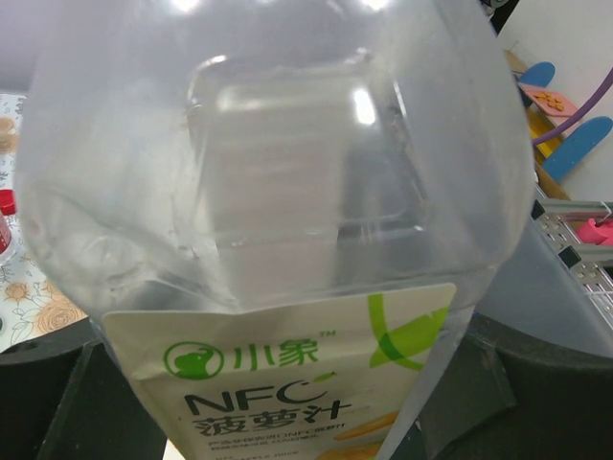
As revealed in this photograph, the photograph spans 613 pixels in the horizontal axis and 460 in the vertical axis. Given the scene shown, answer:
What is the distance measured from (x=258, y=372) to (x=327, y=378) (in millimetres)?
13

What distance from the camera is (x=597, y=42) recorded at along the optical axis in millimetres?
2017

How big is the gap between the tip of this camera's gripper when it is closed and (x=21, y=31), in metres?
0.637

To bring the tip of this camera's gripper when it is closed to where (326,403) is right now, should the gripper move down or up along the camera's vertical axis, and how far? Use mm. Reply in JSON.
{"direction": "down", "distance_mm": 17}

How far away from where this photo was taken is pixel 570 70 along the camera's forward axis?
2.149m

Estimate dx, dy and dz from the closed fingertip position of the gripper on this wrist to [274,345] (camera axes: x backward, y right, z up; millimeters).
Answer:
(80, -3, -3)

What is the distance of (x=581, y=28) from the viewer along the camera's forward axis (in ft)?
6.825

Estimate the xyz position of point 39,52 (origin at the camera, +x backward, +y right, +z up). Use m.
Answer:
(-0.558, -0.390, 0.272)

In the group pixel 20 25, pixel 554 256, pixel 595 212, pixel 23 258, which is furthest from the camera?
pixel 595 212

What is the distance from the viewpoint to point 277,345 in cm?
6.9

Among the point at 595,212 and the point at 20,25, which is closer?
the point at 20,25

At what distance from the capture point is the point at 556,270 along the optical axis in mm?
629

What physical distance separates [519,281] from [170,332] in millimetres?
646

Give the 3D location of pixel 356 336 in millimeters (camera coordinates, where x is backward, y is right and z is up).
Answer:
(-69, 11, -19)

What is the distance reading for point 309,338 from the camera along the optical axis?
0.226 ft

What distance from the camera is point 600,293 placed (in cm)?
62.1

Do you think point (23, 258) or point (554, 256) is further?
point (554, 256)

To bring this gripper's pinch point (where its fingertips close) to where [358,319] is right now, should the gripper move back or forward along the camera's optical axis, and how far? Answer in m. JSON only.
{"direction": "back", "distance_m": 0.082}

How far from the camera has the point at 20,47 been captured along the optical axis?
552 millimetres

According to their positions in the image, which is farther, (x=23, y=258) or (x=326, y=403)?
(x=23, y=258)

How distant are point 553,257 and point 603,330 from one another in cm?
13.4

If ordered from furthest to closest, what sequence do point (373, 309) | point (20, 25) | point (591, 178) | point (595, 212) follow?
point (591, 178)
point (595, 212)
point (20, 25)
point (373, 309)

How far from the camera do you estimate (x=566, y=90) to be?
2.179 metres

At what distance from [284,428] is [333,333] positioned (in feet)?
0.092

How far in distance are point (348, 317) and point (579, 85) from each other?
272.4 cm

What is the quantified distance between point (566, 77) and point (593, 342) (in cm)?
224.9

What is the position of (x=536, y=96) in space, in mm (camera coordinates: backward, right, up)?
(-2146, 1375, 792)
